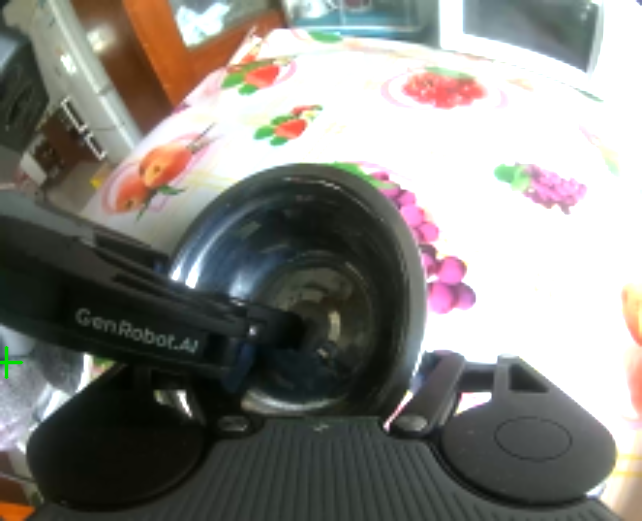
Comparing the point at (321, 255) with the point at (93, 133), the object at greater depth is the point at (93, 133).
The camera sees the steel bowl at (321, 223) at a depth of 13.0 cm.
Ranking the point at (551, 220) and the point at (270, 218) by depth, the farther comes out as the point at (551, 220).
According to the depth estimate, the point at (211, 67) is 53.4 cm from the camera.
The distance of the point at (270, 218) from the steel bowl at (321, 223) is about 2.4 cm.
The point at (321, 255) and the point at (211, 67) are 64.0 cm apart.
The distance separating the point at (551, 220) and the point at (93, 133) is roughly 180.0 cm.
